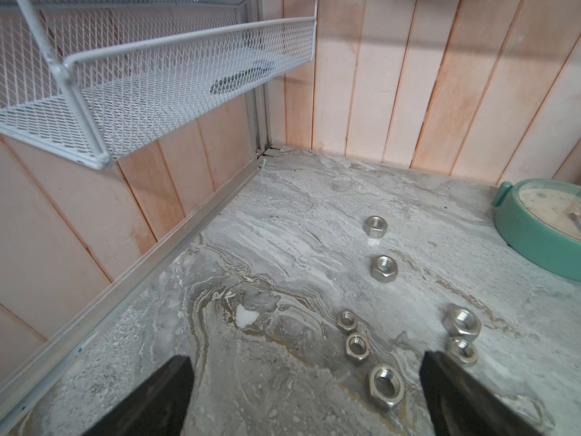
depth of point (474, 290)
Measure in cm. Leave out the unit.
22.0
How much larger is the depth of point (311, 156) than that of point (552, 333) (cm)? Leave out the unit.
24.6
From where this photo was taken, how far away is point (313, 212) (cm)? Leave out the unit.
31.5
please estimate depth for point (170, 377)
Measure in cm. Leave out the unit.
8.1
